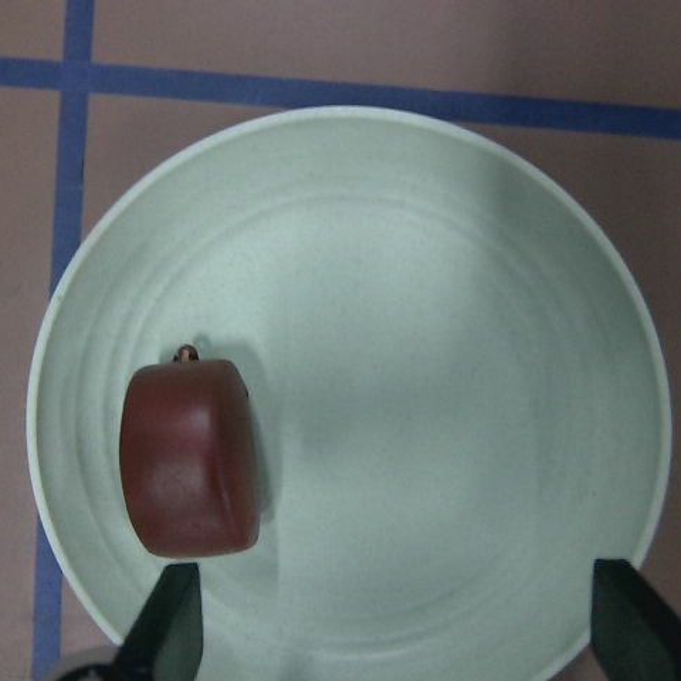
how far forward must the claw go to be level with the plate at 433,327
Approximately 66 millimetres.
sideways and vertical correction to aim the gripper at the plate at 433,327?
Move the gripper 18 millimetres to the right and 56 millimetres up.
